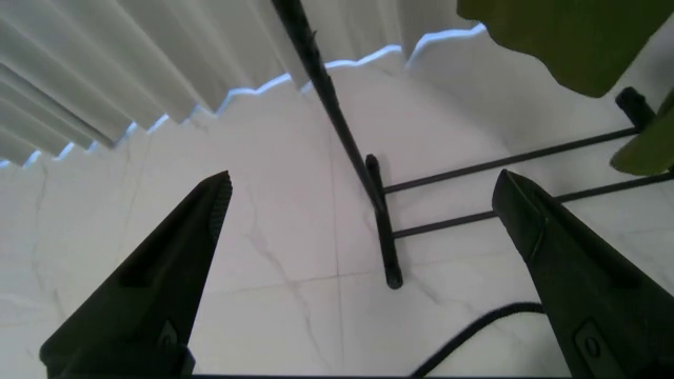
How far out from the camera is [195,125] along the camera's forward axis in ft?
4.653

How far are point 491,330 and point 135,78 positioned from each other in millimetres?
1387

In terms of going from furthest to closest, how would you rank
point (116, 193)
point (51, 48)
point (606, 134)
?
point (116, 193) > point (51, 48) > point (606, 134)

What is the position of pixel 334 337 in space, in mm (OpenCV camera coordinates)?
(-1, 365, 848)

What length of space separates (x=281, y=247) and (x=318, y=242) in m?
0.116

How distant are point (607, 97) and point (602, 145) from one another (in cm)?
16.9

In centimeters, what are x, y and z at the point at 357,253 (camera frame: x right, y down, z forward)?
(6.3, 17.1, 94.0)

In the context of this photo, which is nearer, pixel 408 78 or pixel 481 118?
pixel 481 118

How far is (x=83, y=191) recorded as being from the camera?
4.670ft

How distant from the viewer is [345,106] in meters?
1.209

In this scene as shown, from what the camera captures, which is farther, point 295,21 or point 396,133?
point 396,133

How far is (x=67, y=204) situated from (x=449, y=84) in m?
1.575

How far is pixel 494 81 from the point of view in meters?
1.085

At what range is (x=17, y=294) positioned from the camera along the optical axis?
1228 mm

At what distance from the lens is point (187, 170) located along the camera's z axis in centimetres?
130.1

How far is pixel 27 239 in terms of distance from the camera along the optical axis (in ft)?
4.496

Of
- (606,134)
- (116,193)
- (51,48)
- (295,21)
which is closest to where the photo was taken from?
(295,21)

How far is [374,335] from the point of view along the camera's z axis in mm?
824

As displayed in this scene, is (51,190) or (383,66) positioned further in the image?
(51,190)

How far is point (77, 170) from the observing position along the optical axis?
150.6 cm

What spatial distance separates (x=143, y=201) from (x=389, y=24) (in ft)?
3.628

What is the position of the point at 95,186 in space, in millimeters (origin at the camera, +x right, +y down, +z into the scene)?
(-1001, -18, 1412)

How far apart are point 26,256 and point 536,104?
1.901m
